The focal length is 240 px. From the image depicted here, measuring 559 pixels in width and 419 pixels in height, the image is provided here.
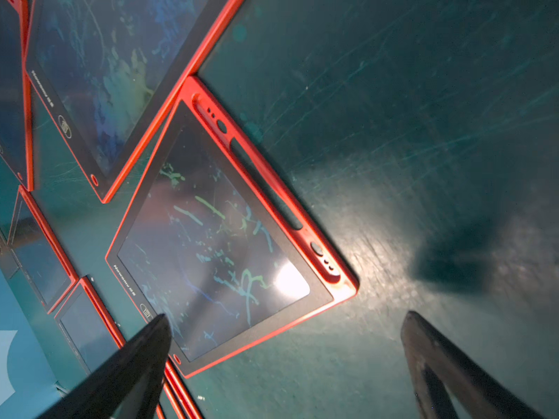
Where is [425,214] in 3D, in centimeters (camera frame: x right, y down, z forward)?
(6.1, 0.2, 9.8)

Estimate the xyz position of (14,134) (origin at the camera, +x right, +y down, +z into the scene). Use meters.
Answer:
(-0.316, -0.083, 0.278)

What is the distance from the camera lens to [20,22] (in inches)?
7.88

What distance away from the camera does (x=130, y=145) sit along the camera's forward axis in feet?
0.580

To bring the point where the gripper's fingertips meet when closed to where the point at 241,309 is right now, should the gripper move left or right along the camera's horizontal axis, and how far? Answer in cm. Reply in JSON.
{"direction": "left", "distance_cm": 2.8}

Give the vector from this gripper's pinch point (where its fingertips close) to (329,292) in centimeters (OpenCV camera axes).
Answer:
(2.6, -0.3, 3.3)

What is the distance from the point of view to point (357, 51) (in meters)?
0.090

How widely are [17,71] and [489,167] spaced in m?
0.385

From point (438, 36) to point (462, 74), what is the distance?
1.4cm

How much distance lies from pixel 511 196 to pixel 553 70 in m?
0.038

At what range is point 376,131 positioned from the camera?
0.315ft

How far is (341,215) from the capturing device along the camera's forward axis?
115mm

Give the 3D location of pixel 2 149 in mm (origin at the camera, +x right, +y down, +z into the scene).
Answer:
(-370, -75, 312)

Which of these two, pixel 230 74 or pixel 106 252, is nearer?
pixel 230 74

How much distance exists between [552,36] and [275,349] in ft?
0.632

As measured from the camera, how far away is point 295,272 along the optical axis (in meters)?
0.137

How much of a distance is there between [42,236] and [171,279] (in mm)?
272

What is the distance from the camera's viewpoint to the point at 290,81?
0.349ft

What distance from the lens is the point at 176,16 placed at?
123 mm

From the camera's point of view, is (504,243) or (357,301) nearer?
(504,243)

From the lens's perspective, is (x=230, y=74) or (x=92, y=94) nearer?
(x=230, y=74)

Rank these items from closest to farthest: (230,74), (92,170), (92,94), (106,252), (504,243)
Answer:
(504,243) → (230,74) → (92,94) → (92,170) → (106,252)

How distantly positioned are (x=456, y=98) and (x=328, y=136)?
0.157 ft

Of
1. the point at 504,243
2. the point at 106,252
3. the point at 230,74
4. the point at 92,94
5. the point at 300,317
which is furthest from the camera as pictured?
the point at 106,252

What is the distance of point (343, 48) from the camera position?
0.092 m

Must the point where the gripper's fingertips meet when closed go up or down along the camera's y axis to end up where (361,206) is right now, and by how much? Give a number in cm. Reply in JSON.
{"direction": "up", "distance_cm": 4.7}

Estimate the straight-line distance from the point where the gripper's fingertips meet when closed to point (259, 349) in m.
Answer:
0.097
